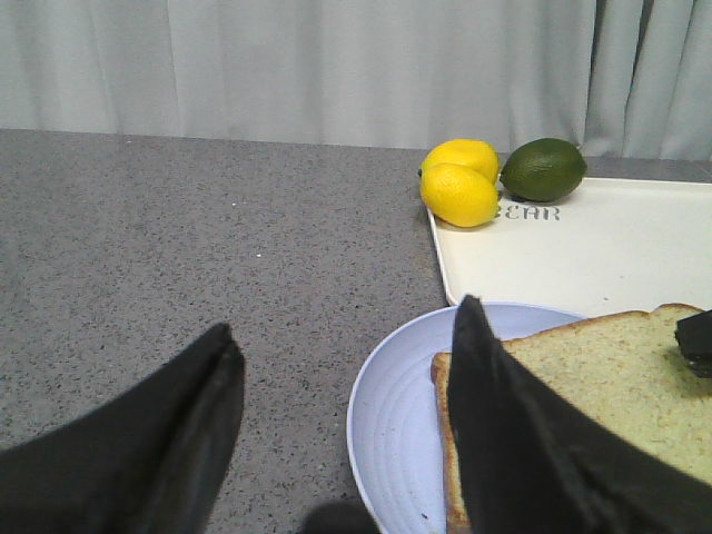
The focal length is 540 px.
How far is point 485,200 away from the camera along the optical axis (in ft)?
1.688

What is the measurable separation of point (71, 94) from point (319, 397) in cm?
55.8

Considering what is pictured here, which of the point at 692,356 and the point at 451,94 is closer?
the point at 692,356

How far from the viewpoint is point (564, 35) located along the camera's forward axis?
646 millimetres

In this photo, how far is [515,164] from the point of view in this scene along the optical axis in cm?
57.6

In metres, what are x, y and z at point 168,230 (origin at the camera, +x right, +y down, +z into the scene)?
(-0.179, -0.011, 0.521)

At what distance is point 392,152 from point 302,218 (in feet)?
0.697

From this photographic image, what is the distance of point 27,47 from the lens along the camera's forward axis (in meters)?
0.663

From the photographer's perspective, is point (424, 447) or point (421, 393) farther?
point (421, 393)

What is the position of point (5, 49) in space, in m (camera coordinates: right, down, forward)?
(-0.426, -0.234, 0.665)

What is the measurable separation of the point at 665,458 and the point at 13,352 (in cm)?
39.6

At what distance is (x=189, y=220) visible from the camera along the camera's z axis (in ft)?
1.768

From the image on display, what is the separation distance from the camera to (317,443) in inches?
12.63

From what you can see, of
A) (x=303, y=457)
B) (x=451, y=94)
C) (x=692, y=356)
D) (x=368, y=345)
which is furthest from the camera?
(x=451, y=94)

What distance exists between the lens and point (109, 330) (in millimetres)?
396

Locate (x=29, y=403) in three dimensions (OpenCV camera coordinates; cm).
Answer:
(-20.1, 9.9, 33.7)

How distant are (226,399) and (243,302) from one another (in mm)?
336

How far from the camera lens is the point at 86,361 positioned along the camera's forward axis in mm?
369

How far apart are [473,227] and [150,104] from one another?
0.438 meters

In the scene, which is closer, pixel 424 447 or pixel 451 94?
pixel 424 447

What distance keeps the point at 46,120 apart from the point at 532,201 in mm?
615

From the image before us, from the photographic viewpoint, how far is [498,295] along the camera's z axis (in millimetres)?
450

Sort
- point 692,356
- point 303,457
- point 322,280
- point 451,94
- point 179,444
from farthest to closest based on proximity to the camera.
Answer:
point 451,94, point 322,280, point 303,457, point 692,356, point 179,444
